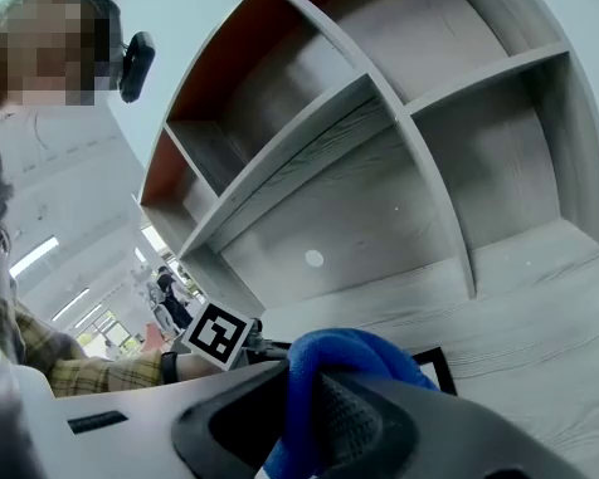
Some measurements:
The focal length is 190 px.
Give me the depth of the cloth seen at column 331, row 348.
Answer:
8.8cm
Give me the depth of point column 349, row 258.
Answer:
44.1cm
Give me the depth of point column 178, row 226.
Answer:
56.5cm
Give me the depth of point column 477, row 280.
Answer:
23.8cm
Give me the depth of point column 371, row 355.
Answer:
8.6cm
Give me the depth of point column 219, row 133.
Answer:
41.5cm
